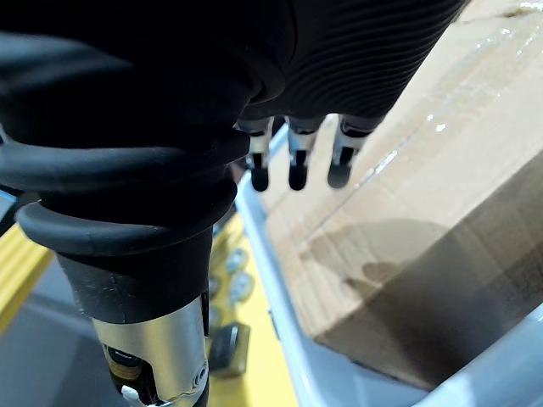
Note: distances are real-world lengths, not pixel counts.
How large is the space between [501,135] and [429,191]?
4.5 cm

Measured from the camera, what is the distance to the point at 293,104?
87mm

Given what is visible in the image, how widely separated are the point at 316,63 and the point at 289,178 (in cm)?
8.6

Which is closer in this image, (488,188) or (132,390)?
(132,390)

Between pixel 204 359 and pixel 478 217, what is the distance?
0.155 metres

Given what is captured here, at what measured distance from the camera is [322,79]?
75mm

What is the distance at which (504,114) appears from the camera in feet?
0.464

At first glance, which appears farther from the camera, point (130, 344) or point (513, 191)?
point (513, 191)

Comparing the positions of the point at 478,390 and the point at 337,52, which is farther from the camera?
the point at 478,390

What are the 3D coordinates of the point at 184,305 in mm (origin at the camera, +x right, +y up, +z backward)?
(-23, -26, -73)

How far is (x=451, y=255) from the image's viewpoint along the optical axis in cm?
15.1

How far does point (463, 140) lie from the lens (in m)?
0.152

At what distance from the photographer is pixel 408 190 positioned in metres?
0.164

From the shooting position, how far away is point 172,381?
0.083 m

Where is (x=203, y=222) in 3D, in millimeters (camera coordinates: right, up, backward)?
(-15, -2, -61)

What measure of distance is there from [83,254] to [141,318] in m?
0.023

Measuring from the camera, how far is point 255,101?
7.1cm

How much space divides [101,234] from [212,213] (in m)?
0.024

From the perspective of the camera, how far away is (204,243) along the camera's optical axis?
0.230ft

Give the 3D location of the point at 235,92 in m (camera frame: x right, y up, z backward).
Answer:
(-0.007, 0.026, -0.056)

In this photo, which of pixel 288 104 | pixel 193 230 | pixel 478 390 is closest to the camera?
pixel 193 230

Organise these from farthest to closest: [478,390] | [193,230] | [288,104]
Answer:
1. [478,390]
2. [288,104]
3. [193,230]

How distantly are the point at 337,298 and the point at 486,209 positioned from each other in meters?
0.098
